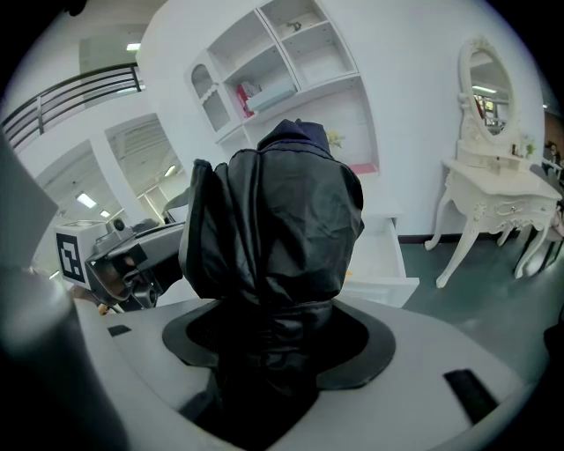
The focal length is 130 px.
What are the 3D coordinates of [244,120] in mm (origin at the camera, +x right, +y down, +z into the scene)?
(-225, -670, 701)

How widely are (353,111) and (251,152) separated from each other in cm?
95.1

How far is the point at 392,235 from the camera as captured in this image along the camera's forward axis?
0.361 meters

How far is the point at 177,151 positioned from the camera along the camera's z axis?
1384 millimetres

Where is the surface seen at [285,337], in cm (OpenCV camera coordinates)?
(0.3, 7.8, 7.6)

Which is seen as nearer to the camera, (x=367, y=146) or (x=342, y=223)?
(x=342, y=223)

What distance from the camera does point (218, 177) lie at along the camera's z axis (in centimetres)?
7.7

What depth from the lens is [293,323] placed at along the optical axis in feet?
0.245

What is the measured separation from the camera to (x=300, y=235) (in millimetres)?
72

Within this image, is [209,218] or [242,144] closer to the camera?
[209,218]

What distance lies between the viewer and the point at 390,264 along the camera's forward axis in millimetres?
339

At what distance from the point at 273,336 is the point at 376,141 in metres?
0.813

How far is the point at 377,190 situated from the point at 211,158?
1491mm

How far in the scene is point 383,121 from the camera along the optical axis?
0.454 meters

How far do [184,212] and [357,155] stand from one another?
1406 mm

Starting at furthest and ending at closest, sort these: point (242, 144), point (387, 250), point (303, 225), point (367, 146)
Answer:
1. point (242, 144)
2. point (367, 146)
3. point (387, 250)
4. point (303, 225)

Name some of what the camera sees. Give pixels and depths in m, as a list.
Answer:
- umbrella (273, 220): 0.074 m

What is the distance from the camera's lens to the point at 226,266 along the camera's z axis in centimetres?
7.7
